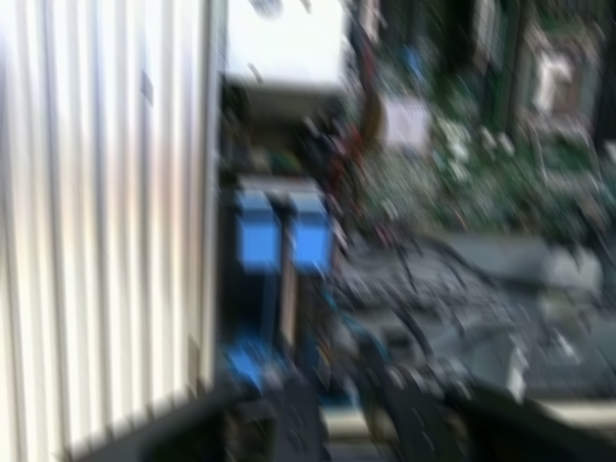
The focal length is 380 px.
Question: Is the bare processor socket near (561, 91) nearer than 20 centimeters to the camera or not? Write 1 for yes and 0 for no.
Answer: 0

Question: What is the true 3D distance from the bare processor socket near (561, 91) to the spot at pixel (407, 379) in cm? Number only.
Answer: 38.8

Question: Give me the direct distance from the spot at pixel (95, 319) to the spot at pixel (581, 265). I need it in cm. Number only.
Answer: 43.2

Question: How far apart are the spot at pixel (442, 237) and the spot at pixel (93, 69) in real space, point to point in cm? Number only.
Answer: 36.0

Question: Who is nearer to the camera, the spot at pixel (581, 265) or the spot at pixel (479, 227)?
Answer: spot at pixel (581, 265)

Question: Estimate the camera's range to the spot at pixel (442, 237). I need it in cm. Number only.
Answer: 38.6

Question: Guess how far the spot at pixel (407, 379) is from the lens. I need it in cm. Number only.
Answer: 10.1

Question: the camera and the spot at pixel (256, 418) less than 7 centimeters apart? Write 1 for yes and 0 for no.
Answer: 0

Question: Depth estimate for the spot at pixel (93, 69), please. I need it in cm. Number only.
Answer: 33.1

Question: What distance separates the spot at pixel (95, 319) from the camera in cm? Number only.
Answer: 36.0

